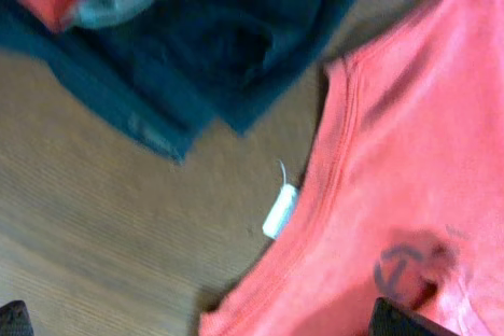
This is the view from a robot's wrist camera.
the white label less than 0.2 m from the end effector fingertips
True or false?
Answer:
true
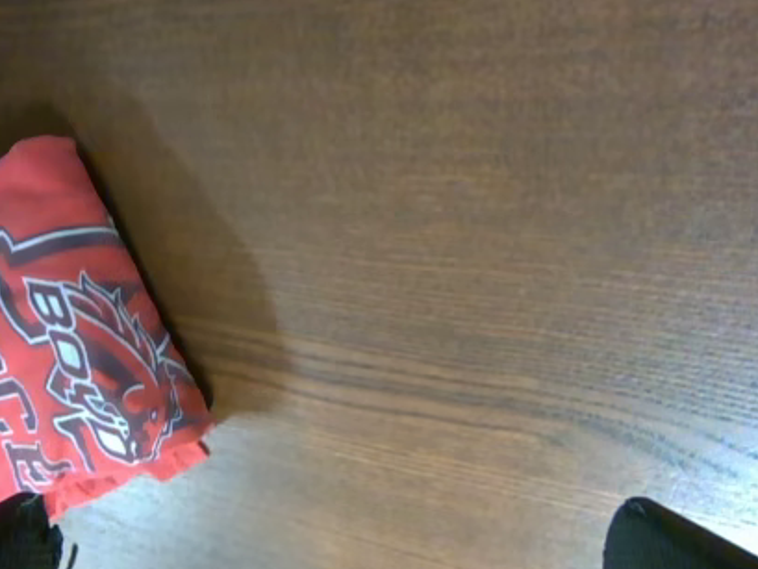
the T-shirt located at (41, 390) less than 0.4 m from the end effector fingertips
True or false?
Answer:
true
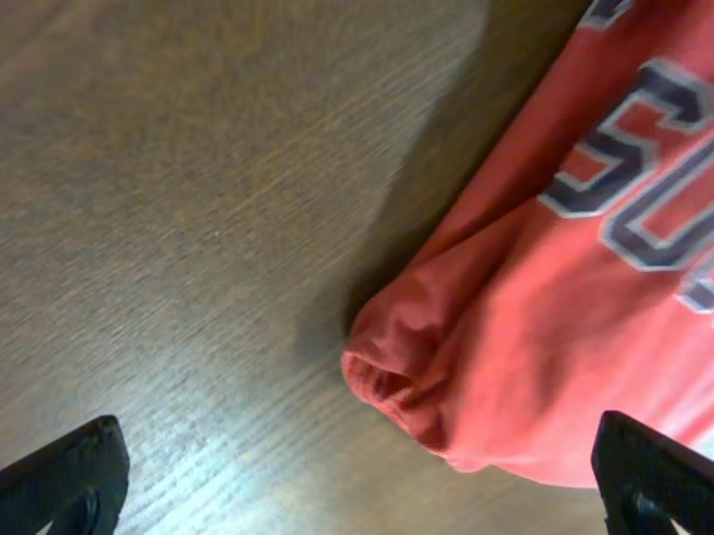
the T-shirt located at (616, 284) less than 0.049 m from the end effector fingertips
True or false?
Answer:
false
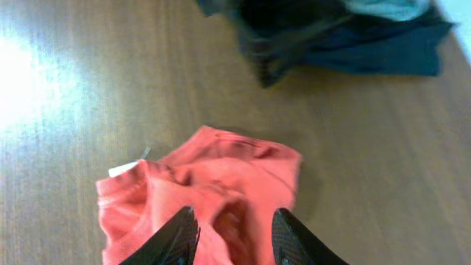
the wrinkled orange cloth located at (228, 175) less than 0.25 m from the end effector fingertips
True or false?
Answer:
true
